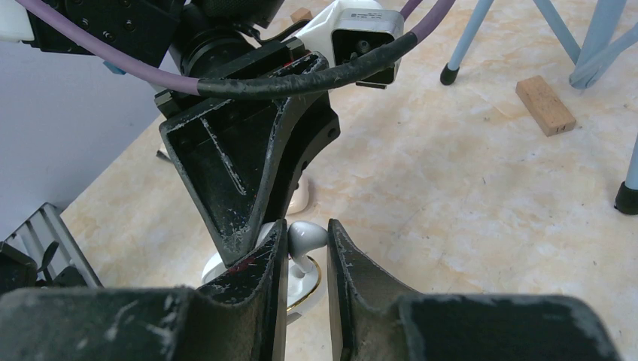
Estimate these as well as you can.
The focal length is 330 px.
Is the wooden block at pixel [554, 119] inside 50cm of the manipulator's finger tips? (Y/N) Y
